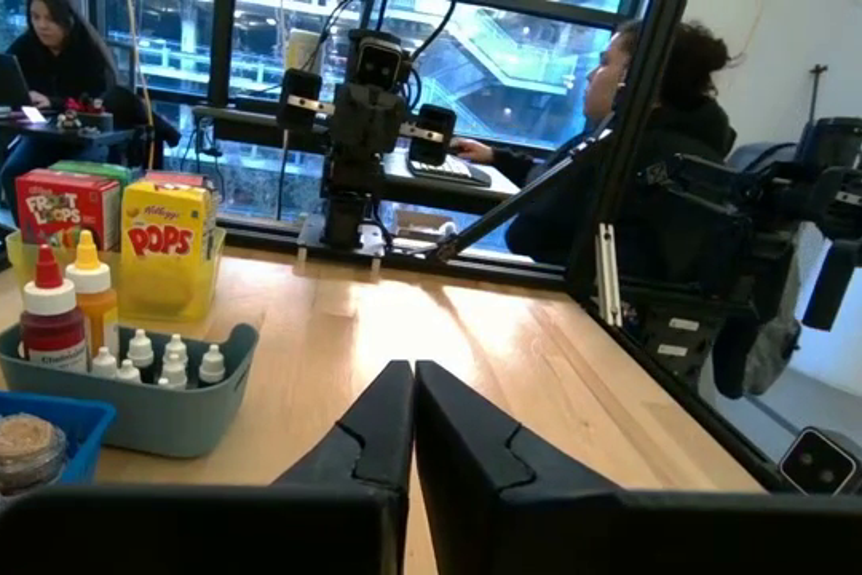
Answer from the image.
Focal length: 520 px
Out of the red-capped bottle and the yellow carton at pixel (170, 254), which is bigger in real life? The yellow carton.
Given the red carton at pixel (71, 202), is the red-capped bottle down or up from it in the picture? Down.
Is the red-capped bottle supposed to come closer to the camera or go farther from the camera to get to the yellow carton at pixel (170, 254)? Farther.
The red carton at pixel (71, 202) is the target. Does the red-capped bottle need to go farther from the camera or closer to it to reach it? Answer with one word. Farther.
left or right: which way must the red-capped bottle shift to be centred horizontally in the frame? Right.
